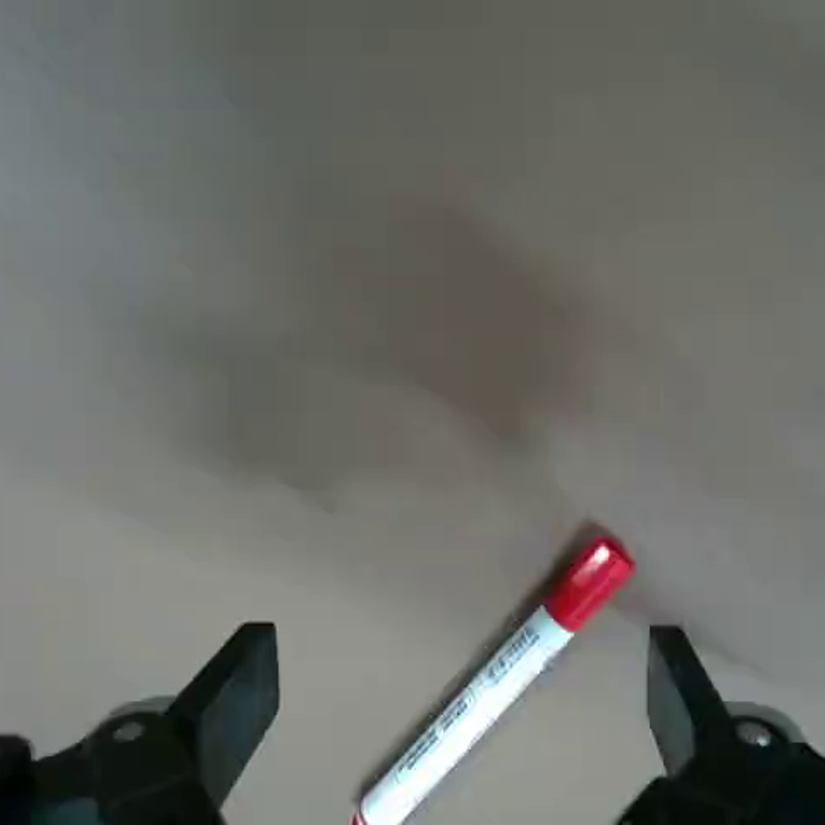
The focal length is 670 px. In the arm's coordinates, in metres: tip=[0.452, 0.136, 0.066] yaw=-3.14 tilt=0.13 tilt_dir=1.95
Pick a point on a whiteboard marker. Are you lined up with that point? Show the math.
Whiteboard marker: at (604, 566)
Going straight down, the gripper lands at: (470, 523)
Gap right in the picture ≈ 0.044 m
Gap up in the picture ≈ -0.012 m
Picture right, in the arm's axes = (cos(yaw), sin(yaw)) = (cos(-3.14), sin(-3.14)) = (-1.000, -0.002)
Picture up, in the arm's axes = (-sin(yaw), cos(yaw)) = (0.002, -1.000)
Move = gap right · picture right + gap up · picture up = 0.044 · (-1.000, -0.002) + (-0.012) · (0.002, -1.000) = (-0.044, 0.012) m
New position = tip + move = (0.452, 0.136) + (-0.044, 0.012) = (0.408, 0.148) m
Distance to move = √((-0.044)² + 0.012²) = 0.046 m
Lined up (within 0.02 m)? 0.046 ≥ 0.02, so no
